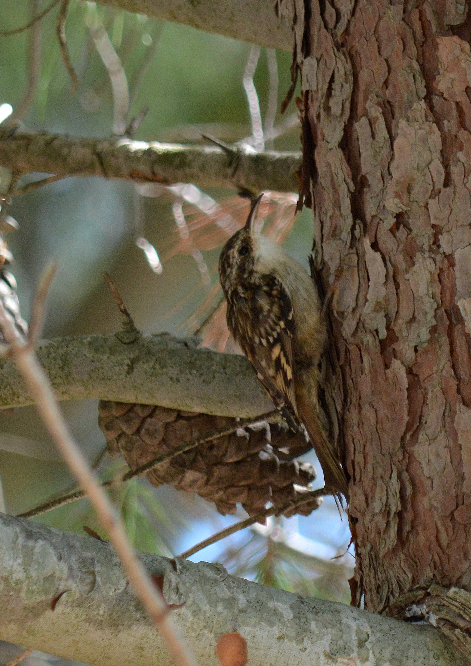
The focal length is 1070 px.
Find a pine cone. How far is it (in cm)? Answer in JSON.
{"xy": [212, 460], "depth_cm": 43.7}
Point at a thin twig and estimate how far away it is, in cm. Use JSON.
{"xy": [142, 468], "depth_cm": 39.9}
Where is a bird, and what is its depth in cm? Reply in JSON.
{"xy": [280, 332], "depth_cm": 45.4}
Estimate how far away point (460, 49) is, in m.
0.364
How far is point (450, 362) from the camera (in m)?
0.356
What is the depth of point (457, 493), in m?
0.348
